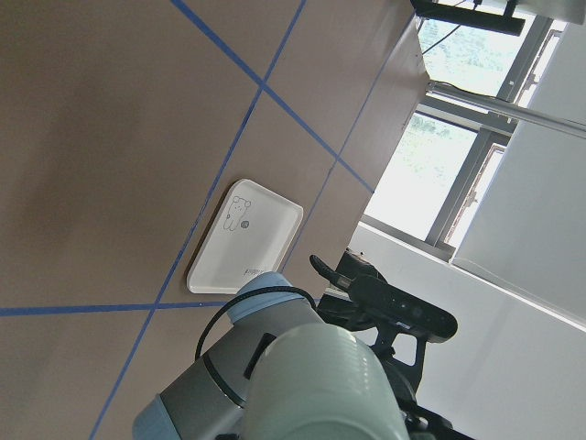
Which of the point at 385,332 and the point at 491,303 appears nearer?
the point at 385,332

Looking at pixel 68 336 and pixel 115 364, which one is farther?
pixel 115 364

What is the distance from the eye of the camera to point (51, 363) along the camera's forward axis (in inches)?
22.11

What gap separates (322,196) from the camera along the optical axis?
3.482 ft

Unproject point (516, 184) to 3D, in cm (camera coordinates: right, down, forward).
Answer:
(121.1, -20.1, 229.7)

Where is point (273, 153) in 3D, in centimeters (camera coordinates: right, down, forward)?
(-3.7, -12.7, 79.0)

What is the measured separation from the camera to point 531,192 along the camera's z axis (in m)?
2.261

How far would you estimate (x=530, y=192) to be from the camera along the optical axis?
89.14 inches

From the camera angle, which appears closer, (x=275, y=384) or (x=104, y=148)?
(x=275, y=384)

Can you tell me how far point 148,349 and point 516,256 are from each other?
6.869 ft

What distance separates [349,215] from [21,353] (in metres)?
0.940

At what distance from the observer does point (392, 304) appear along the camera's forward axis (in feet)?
1.164

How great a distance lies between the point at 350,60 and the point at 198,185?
1.459 ft

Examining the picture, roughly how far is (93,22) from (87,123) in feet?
0.335

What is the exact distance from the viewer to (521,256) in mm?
2244

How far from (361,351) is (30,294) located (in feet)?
1.527

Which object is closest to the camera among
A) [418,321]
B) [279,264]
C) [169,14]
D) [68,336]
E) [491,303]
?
[418,321]

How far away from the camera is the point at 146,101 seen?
509 mm

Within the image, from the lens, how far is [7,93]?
1.249ft

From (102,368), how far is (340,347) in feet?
1.980

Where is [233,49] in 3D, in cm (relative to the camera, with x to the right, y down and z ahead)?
(-8.3, -23.9, 58.9)

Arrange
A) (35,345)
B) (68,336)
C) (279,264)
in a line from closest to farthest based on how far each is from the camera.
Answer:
(35,345)
(68,336)
(279,264)

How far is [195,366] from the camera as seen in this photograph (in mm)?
470
